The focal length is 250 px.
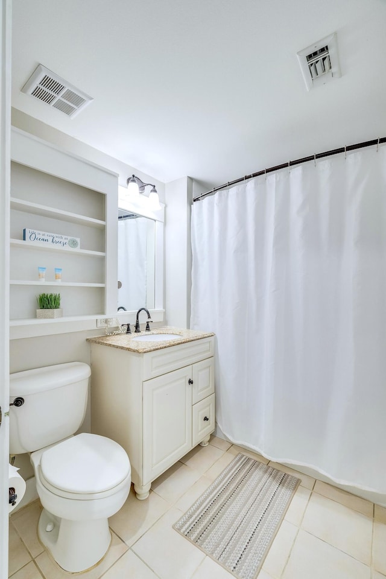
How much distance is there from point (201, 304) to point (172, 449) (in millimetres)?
1091

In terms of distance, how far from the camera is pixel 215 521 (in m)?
1.36

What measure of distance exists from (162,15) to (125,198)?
122cm

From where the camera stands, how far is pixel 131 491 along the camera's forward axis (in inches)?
62.1

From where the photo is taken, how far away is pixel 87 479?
1111 mm

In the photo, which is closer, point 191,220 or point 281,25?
point 281,25

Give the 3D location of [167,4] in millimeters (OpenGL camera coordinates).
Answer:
(-91, 1036, -925)

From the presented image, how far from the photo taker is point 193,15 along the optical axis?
962 mm

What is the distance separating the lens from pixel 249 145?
1797mm

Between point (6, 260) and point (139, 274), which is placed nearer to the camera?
point (6, 260)

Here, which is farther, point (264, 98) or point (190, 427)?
point (190, 427)

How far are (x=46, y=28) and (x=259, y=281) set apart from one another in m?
1.69

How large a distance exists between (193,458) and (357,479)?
1.04 meters

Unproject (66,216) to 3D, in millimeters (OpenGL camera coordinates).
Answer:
(-803, 462, -1616)

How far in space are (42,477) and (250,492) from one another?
1.19m

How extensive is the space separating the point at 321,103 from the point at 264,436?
2.10 meters

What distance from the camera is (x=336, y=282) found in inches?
61.2

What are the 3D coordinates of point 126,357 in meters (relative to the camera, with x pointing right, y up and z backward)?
(-0.41, -0.42, -1.56)

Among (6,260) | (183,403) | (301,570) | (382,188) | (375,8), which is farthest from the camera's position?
(183,403)

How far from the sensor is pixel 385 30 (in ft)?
3.29

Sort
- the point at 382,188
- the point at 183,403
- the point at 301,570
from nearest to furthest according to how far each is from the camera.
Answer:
the point at 301,570, the point at 382,188, the point at 183,403

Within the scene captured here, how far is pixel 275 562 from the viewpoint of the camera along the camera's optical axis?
117 centimetres

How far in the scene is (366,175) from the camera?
144 centimetres
